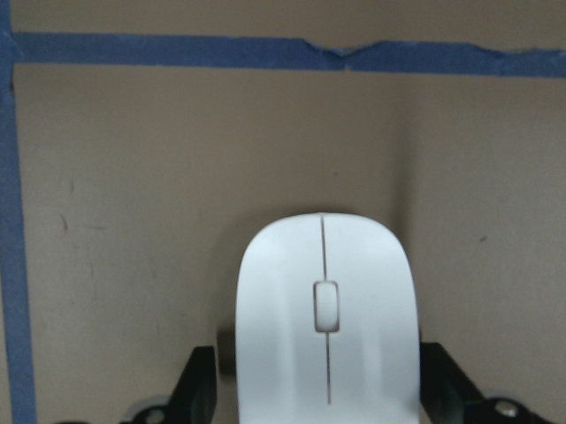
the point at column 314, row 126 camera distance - 0.142 metres.
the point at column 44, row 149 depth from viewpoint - 0.144 metres.
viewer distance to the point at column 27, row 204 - 0.148 metres.
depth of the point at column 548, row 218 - 0.145 metres.
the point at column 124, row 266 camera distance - 0.151 metres.
